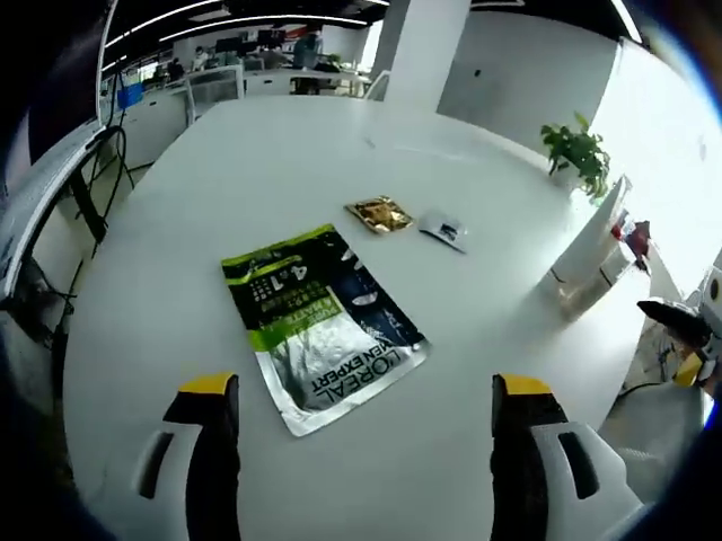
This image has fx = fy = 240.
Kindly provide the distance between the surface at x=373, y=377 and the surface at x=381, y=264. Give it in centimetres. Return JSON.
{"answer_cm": 10.9}
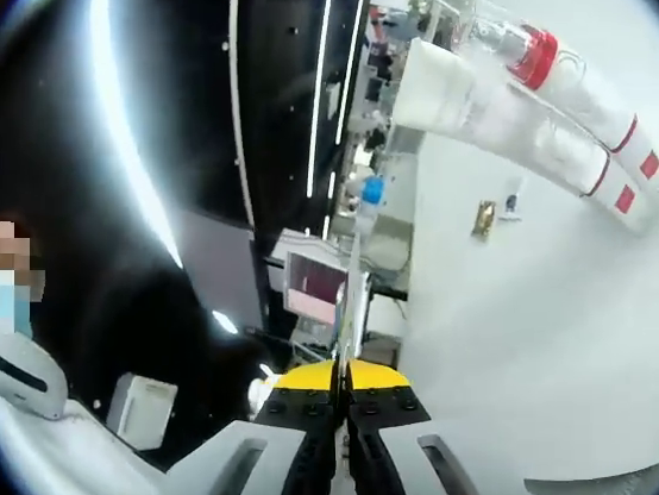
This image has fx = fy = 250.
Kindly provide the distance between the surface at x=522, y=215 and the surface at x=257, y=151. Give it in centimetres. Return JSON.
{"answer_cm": 367.3}
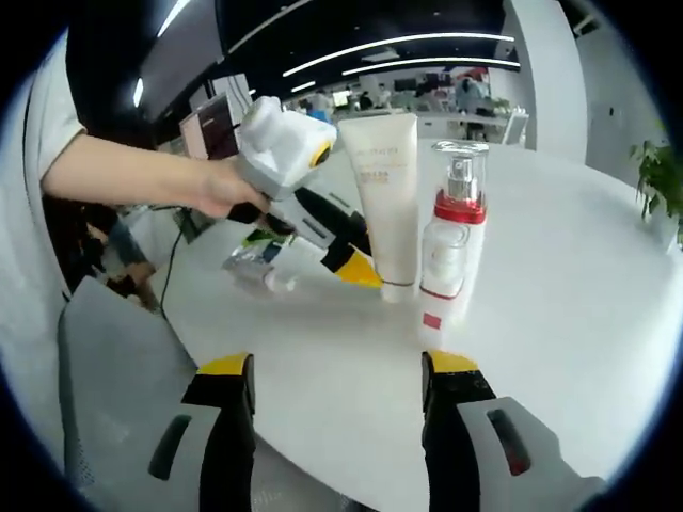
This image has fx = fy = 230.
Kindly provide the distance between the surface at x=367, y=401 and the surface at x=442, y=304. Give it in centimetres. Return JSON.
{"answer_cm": 10.4}
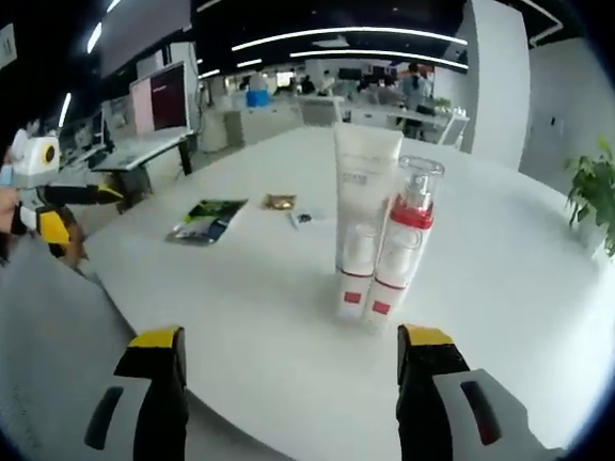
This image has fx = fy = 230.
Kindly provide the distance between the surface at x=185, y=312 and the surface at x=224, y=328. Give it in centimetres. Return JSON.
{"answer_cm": 6.1}
